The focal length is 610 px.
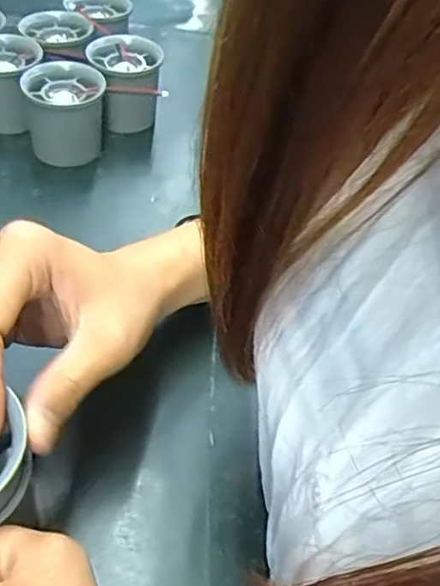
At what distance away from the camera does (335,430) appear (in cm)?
15.9

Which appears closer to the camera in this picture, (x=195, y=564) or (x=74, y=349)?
(x=74, y=349)

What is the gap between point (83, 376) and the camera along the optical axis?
0.22 m

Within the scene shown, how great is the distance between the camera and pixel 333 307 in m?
0.17

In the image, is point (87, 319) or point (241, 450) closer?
point (87, 319)

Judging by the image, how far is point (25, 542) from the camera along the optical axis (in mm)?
186

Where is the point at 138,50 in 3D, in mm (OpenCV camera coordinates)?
(-62, -185, 464)

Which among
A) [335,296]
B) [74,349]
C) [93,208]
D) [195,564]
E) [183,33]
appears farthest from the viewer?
[183,33]

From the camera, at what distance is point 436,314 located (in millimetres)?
136

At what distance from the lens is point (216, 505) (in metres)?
0.27

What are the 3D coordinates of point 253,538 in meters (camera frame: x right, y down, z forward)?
(0.014, 0.106, 0.265)

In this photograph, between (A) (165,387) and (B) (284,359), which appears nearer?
(B) (284,359)

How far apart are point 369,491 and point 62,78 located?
371mm

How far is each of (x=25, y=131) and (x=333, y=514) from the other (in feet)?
1.28

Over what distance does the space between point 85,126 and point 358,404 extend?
12.60 inches

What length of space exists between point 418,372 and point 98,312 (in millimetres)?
133

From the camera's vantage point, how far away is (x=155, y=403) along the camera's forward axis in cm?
30.7

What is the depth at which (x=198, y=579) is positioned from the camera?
0.816 feet

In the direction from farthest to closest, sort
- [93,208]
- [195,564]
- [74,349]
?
1. [93,208]
2. [195,564]
3. [74,349]

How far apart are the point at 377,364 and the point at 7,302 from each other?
0.13m

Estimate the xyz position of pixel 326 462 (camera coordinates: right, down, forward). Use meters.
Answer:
(0.027, 0.044, 0.160)

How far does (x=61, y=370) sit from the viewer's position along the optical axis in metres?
0.22

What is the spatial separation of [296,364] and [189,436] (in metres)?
0.13
